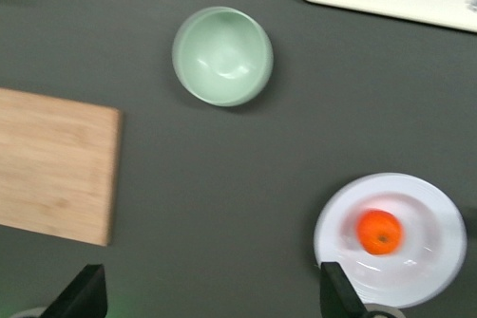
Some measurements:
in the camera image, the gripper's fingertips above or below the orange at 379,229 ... below
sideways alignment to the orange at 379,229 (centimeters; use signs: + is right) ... 22.0
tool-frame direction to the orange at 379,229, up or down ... down
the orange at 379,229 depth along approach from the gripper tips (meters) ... 0.373
